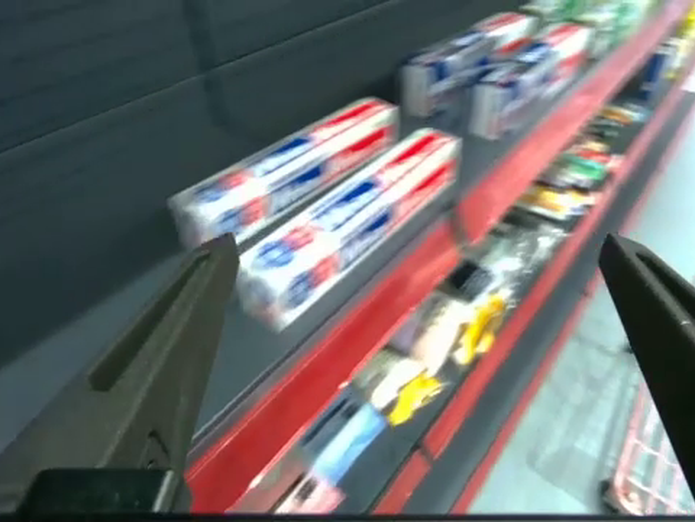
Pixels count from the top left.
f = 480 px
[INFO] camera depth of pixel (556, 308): 1304 mm.
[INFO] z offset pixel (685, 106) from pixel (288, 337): 1640 mm.
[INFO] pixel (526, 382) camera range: 1161 mm.
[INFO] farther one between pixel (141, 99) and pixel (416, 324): Pixel (416, 324).
